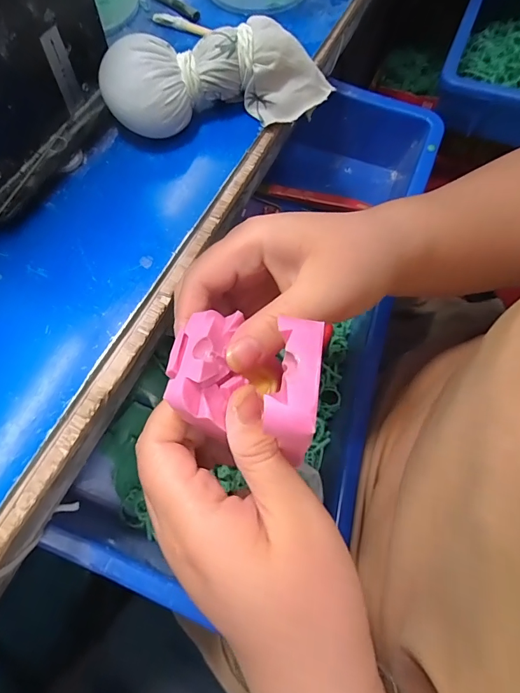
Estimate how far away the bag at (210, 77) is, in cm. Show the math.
Edge pixels: (100, 92), (315, 63)
Actual size: about 14.0 cm
Size in the image = sqrt((315 - 100)^2 + (92 - 63)^2) = 217 px
Focal length: about 400 px
Distance from the camera = focal length * actual size / size in the image = 400 * 14.0 / 217 = 25.8 cm
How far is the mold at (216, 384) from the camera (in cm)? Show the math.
Edge pixels: (166, 373), (319, 390)
Actual size: about 6.0 cm
Size in the image = sqrt((319 - 166)^2 + (390 - 373)^2) = 154 px
Distance from the camera = focal length * actual size / size in the image = 400 * 6.0 / 154 = 15.6 cm
